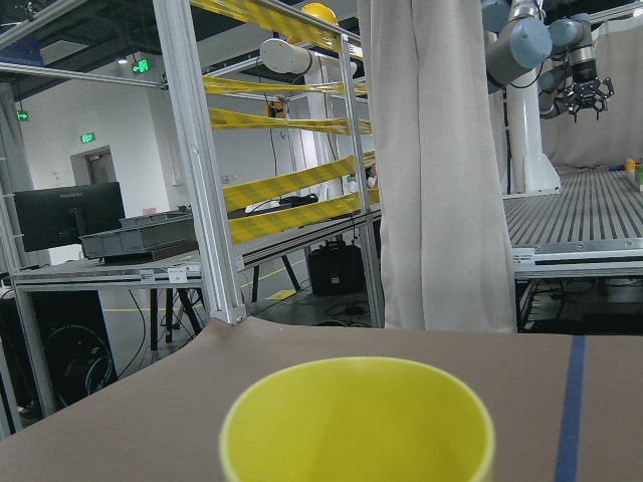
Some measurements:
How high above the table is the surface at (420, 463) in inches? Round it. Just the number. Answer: 3
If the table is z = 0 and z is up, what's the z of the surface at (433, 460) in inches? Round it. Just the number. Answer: 3
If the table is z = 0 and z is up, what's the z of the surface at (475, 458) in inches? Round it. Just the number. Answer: 3
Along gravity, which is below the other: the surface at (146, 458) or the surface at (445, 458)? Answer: surface at (146, 458)
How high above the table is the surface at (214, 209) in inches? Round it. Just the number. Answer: 7
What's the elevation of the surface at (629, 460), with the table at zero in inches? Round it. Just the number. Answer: 0
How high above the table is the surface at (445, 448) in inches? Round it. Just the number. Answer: 3
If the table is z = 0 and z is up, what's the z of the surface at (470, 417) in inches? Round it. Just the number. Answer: 4
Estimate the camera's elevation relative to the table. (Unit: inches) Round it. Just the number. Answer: 7
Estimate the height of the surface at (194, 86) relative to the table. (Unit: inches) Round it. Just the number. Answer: 13
